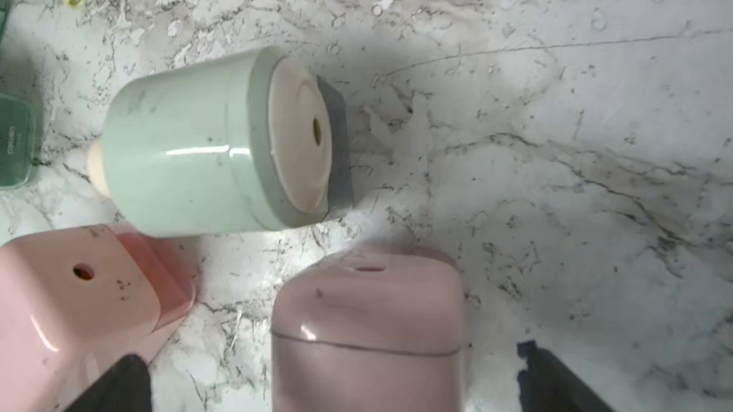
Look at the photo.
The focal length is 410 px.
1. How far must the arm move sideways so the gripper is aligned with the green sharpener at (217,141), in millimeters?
Left 35 mm.
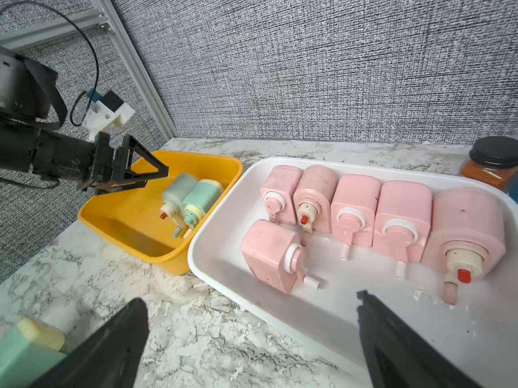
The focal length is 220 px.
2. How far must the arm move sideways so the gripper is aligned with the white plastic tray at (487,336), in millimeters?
Right 233 mm.
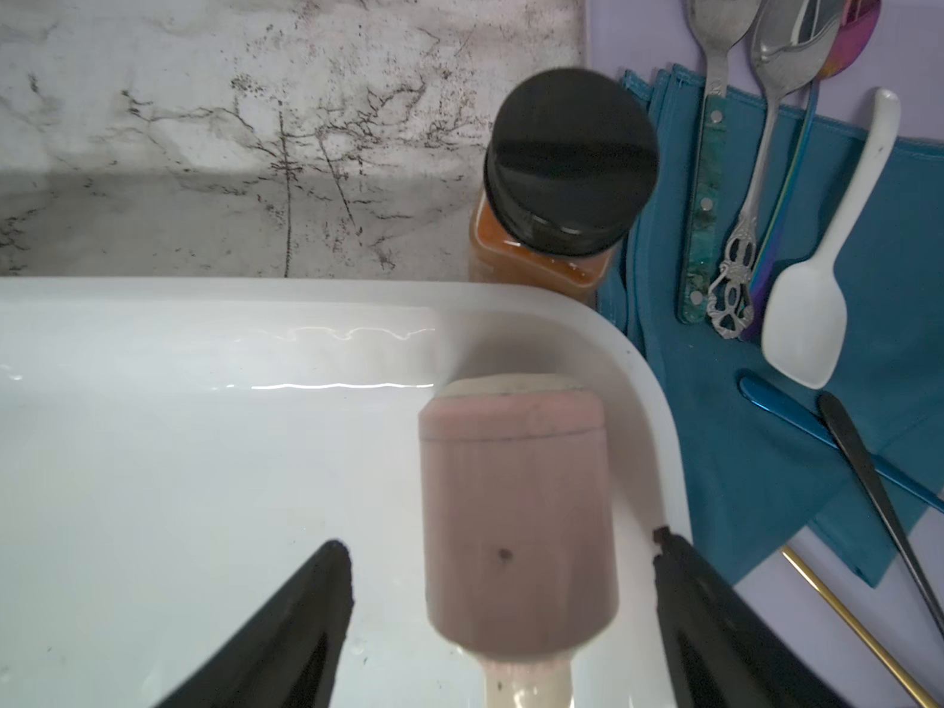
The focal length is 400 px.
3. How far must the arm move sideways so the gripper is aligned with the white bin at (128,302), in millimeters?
Left 106 mm.
